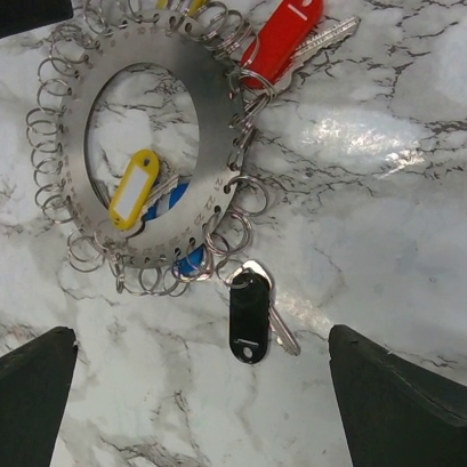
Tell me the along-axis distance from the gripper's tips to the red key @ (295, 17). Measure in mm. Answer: 134 mm
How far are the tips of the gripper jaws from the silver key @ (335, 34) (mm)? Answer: 144 mm
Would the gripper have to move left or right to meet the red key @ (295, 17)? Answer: right
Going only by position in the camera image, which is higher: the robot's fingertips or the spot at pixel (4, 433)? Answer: the robot's fingertips
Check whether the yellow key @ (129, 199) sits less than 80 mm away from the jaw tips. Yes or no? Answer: no
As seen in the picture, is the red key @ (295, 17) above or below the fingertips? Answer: above
